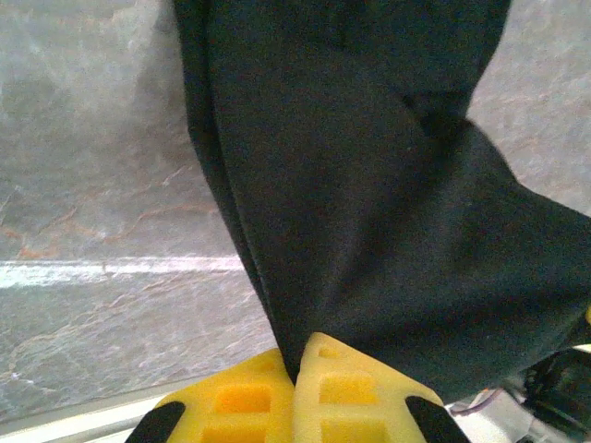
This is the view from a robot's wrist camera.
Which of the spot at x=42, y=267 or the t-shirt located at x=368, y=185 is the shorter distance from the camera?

spot at x=42, y=267

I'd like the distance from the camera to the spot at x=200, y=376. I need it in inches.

9.3

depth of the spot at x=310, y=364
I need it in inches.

3.0

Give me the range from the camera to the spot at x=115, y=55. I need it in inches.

6.4

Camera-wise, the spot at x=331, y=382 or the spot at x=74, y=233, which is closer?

spot at x=331, y=382

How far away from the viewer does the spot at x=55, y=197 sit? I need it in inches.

6.5

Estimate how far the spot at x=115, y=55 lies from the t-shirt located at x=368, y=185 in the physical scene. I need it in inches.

5.9

